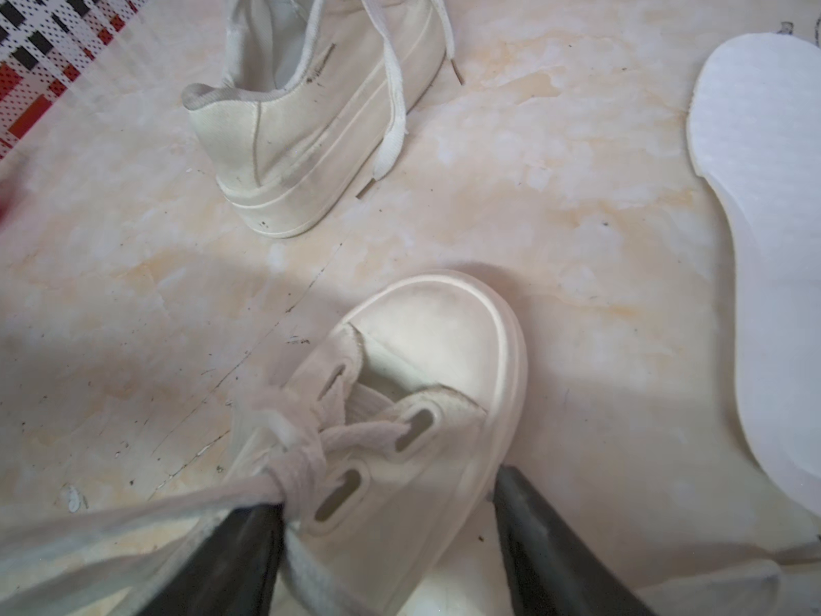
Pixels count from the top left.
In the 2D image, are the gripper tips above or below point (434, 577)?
Above
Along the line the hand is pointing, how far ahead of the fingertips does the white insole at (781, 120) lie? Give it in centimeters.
~15 cm
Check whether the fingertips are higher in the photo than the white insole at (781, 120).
No
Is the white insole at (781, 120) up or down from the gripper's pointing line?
Up
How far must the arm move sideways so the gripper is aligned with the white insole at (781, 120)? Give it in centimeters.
Right: 21 cm
